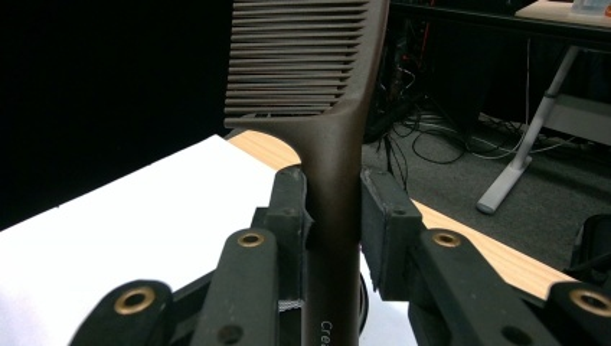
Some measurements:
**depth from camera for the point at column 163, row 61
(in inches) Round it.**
Somewhere near 28 inches.

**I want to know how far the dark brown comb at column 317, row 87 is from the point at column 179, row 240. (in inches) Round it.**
My estimate is 12 inches.

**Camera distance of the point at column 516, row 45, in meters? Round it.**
It's roughly 1.42 meters from the lens.

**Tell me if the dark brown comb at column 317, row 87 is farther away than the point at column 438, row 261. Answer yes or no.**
yes

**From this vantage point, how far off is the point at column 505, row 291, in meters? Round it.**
0.05 meters.

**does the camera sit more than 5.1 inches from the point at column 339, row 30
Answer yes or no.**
no

